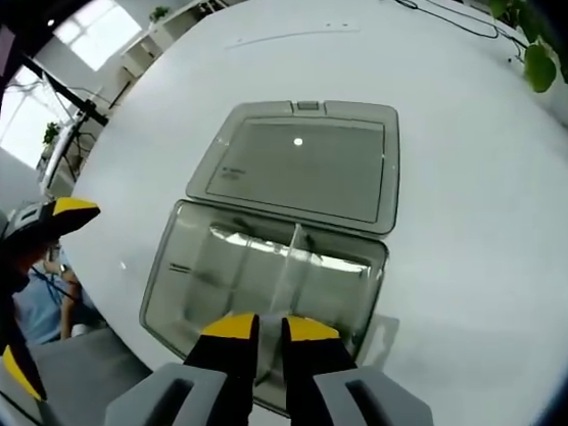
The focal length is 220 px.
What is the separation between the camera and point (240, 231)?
0.185 metres

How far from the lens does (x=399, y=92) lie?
193 mm

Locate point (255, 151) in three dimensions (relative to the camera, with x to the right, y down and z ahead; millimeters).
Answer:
(-24, -54, 185)

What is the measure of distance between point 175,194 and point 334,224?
197mm

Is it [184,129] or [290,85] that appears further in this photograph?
[184,129]

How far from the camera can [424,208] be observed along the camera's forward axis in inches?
5.81

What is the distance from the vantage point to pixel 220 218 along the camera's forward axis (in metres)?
0.176

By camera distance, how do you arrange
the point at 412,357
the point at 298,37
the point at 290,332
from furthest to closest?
1. the point at 298,37
2. the point at 412,357
3. the point at 290,332

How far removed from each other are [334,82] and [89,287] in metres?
0.497

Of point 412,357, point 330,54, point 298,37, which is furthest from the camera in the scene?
point 298,37

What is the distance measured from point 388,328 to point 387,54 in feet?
1.082

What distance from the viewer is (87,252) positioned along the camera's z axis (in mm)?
280

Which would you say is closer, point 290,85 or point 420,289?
point 420,289

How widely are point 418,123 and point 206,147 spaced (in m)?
0.243

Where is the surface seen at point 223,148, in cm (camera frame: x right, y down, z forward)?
(-5.8, -6.2, 19.6)

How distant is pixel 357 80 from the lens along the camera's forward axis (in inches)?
8.54

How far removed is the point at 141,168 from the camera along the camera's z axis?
0.290 meters

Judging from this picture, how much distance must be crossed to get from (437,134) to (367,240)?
150 mm

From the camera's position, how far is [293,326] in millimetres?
95

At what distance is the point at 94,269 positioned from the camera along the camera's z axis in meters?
0.255

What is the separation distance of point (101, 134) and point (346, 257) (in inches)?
30.61

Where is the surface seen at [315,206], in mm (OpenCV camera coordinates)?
(21, -4, 145)

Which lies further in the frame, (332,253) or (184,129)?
(184,129)
